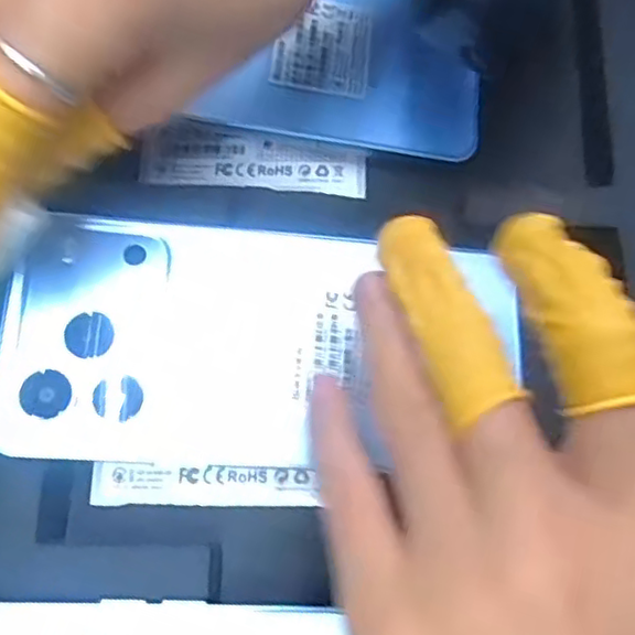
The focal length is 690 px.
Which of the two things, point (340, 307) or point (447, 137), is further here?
point (447, 137)

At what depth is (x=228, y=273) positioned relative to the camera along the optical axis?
0.22 meters

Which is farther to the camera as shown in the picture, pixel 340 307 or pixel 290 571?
pixel 340 307

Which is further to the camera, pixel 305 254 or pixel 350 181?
pixel 350 181

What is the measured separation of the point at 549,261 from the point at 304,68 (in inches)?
5.42

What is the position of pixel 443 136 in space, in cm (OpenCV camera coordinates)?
(4.5, -6.5, 24.6)

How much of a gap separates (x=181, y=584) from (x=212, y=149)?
153mm

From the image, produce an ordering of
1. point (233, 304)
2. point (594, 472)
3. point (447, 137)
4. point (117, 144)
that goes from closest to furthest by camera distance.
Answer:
point (594, 472)
point (117, 144)
point (233, 304)
point (447, 137)

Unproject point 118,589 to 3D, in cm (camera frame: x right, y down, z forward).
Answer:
(-5.6, 7.6, 19.4)

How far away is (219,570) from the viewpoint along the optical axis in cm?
19.7

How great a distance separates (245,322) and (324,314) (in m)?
0.03

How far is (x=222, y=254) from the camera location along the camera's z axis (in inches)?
8.76

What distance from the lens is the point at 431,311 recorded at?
0.549ft

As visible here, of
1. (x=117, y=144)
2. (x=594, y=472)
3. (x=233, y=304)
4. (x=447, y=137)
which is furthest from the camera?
(x=447, y=137)

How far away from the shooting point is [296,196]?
0.26m

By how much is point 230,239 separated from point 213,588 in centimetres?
10.6

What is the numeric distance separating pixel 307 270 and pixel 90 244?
0.07m

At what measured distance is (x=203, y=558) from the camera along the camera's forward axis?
198mm

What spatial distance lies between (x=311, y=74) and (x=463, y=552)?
0.18m

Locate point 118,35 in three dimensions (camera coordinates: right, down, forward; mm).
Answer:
(-42, -60, 145)

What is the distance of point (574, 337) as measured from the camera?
5.22 inches

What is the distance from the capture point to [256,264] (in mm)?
223

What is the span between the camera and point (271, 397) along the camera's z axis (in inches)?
8.39
